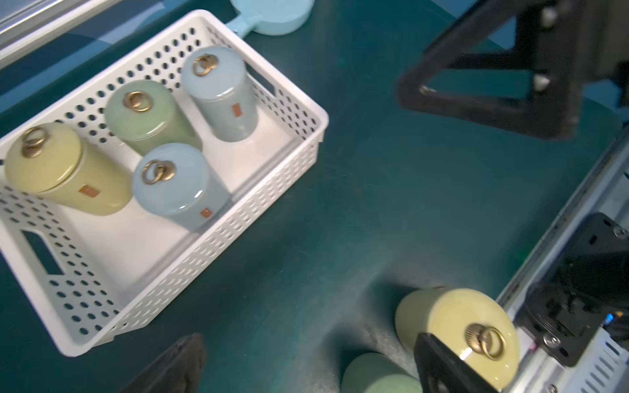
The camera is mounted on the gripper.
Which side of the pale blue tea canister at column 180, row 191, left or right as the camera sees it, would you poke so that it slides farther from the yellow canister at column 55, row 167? left
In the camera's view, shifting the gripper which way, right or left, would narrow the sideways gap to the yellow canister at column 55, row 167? left
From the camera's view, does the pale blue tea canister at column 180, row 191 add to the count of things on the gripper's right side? no
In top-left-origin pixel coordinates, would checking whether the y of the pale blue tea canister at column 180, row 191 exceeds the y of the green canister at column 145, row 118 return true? yes
